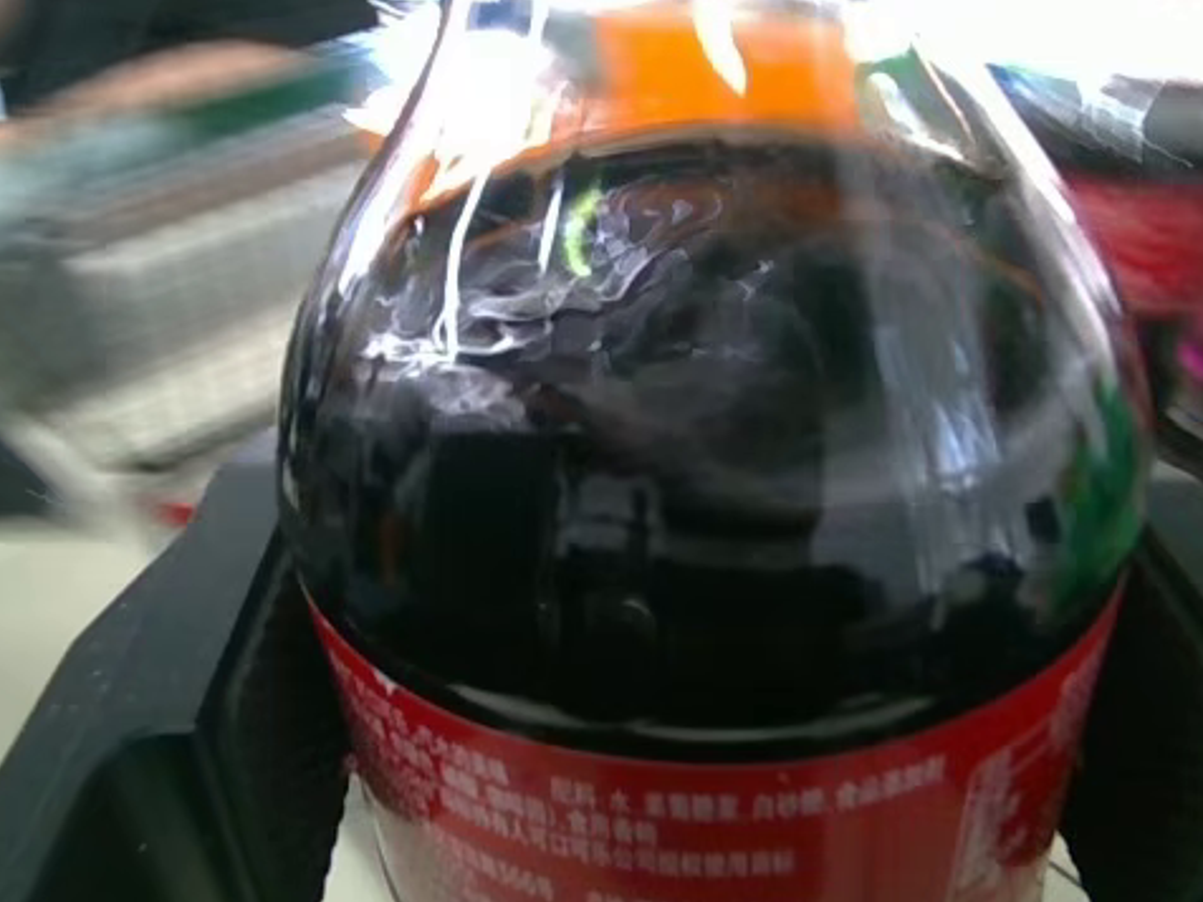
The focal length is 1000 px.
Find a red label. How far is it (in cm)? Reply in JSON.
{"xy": [549, 867], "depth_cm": 5.7}
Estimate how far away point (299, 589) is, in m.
0.07
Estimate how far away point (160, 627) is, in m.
0.06
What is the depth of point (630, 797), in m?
0.05
